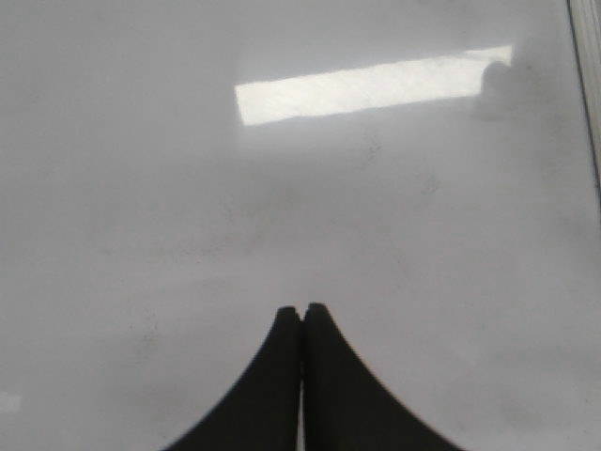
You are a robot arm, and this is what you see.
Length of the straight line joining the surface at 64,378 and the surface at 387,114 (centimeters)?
17.1 cm
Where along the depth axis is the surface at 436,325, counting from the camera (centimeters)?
17.3 cm
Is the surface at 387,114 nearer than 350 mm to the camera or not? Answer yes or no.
yes
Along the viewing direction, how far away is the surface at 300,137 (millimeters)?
188 mm
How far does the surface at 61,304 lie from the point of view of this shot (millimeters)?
195 mm
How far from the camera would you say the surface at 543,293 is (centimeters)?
16.8 cm
